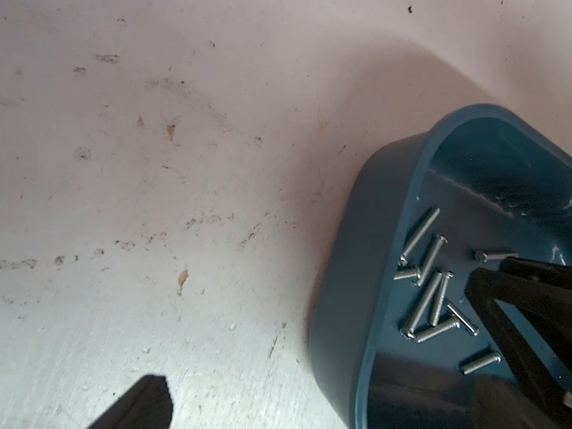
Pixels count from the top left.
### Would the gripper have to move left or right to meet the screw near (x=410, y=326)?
My answer: right.

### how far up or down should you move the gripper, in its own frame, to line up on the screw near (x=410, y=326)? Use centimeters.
Move the gripper 8.1 centimeters down.

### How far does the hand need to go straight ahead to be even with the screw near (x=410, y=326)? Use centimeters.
About 10.1 centimeters.

